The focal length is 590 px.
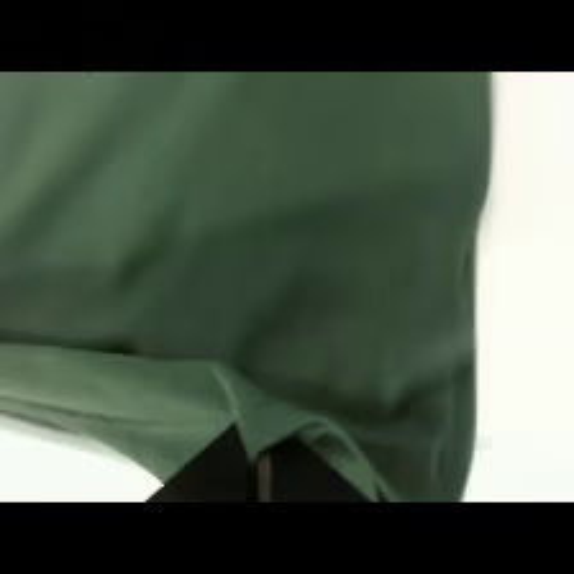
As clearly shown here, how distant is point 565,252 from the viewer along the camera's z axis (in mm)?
190

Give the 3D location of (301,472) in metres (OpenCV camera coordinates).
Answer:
(0.013, 0.038, 0.146)

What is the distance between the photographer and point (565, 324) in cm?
19.5

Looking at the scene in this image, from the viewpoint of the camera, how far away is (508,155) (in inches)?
7.54

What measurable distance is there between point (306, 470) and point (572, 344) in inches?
4.28

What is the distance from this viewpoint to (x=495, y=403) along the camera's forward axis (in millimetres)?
213

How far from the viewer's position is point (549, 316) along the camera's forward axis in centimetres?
19.7

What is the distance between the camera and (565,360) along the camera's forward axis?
0.198 m

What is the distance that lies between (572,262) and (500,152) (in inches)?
1.67

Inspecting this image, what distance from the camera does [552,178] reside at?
0.613ft

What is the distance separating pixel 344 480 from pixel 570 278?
10.8 cm

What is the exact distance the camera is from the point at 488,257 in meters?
0.203

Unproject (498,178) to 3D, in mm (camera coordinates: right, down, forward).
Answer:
(83, -47, 195)

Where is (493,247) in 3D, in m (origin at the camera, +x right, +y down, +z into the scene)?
(0.084, -0.025, 0.201)

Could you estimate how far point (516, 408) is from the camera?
21.0 centimetres
